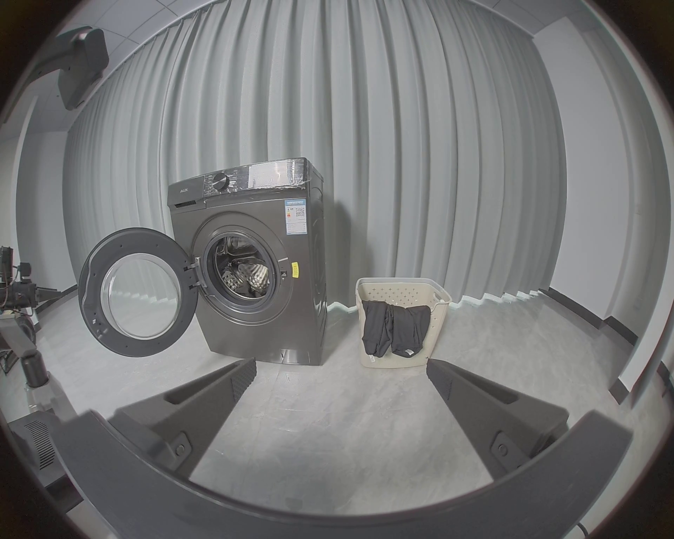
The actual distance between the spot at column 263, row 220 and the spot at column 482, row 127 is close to 146.5 centimeters.
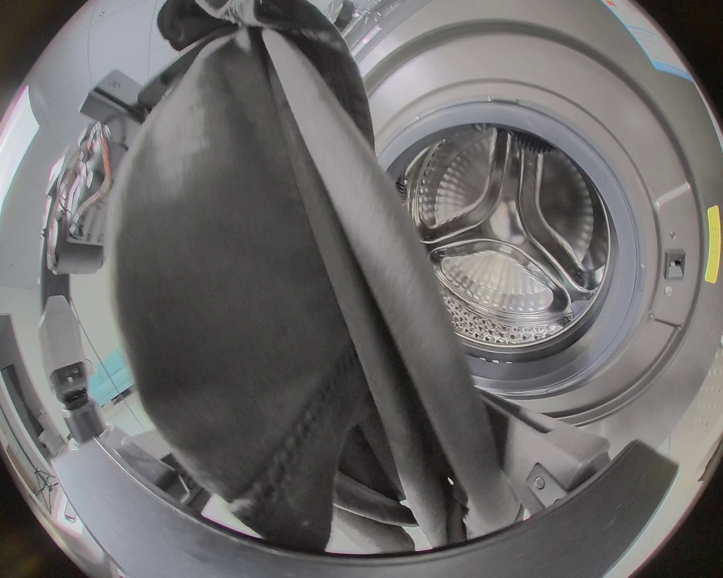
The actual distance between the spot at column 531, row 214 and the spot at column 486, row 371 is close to 31.3 centimeters.
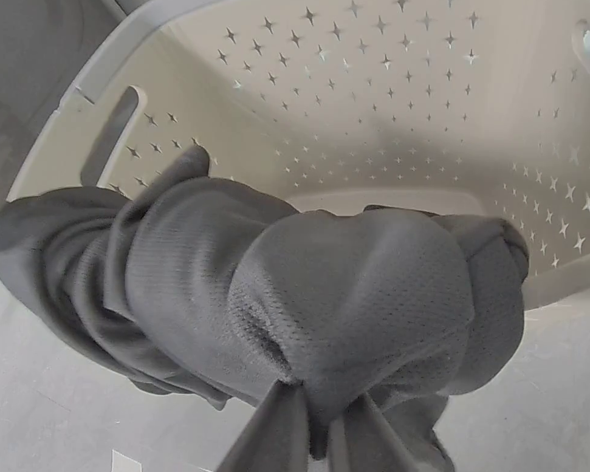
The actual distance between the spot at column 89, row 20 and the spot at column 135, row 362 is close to 47.7 centimeters.
